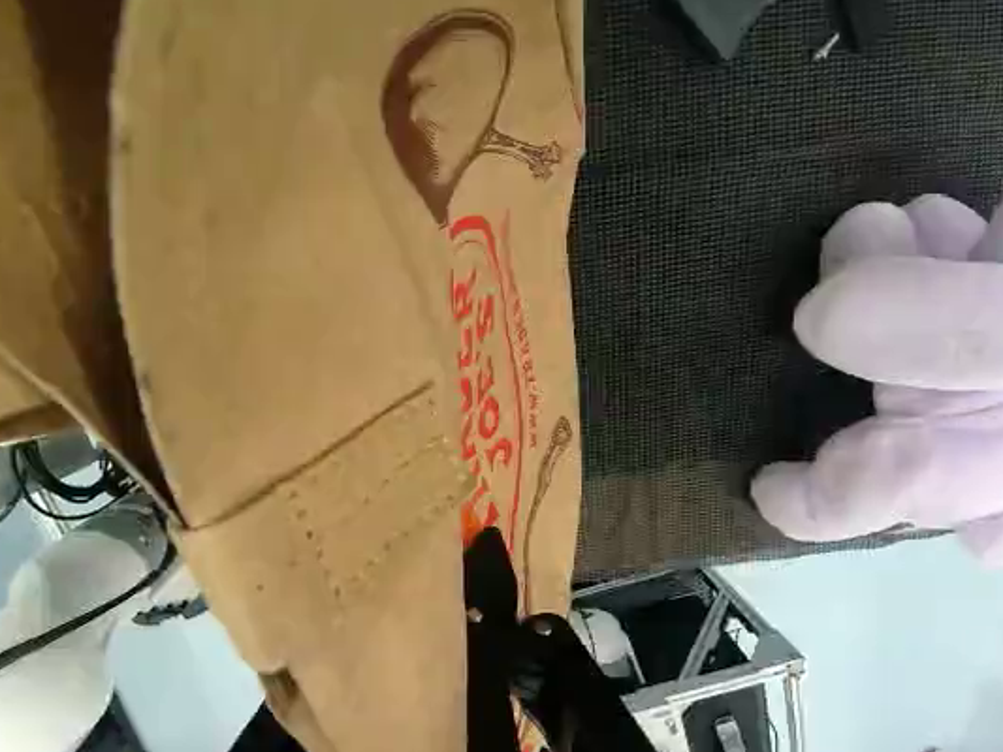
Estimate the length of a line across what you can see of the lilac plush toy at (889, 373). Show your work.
Real size ≈ 24.4 cm
Endpoints: (889, 205), (889, 527)
Size in the image = 527 - 205 = 322 px
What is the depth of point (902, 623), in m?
1.254
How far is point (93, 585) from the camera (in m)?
0.413
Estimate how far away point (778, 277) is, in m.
0.374
